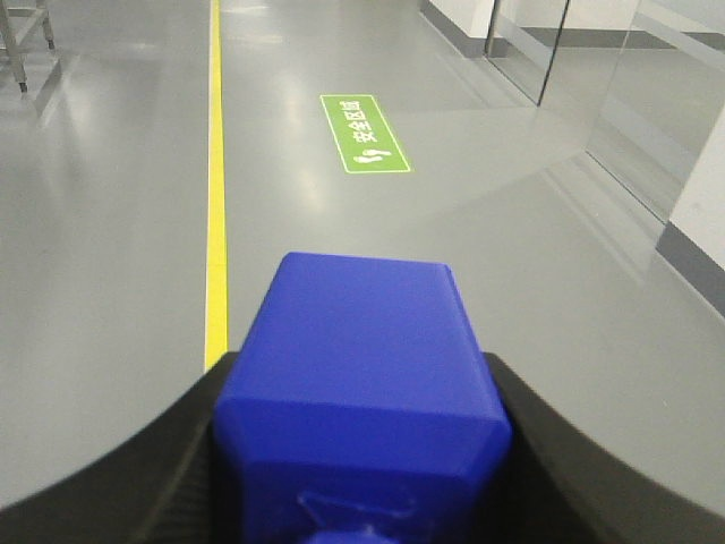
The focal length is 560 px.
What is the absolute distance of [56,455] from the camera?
3.818ft

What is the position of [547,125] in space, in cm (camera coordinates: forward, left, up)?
(276.6, -91.1, 62.4)

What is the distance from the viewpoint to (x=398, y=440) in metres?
0.086

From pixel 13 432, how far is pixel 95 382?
186mm

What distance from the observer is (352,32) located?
3.662m

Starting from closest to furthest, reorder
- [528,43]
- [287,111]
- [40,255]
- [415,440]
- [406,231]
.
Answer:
[415,440]
[40,255]
[406,231]
[287,111]
[528,43]

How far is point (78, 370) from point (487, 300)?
110.5 centimetres

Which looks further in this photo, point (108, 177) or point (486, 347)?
point (108, 177)

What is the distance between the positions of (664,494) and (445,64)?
3.501 m

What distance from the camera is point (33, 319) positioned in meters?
1.455

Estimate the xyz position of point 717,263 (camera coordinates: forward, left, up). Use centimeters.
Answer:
(173.4, -109.0, -3.5)

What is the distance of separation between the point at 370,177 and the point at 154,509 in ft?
7.072

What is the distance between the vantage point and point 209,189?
201.6cm

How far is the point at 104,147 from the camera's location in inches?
85.91

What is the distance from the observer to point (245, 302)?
157.5cm

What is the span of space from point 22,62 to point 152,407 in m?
1.999

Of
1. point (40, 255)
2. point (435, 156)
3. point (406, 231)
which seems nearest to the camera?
point (40, 255)

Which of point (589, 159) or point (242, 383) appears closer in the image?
point (242, 383)

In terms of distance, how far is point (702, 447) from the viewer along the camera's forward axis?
132.7 centimetres

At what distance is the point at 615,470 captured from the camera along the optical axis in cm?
7.7

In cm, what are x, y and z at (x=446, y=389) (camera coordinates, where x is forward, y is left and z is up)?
(9.3, -1.4, -2.3)

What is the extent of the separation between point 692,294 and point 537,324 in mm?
584

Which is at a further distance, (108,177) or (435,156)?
(435,156)
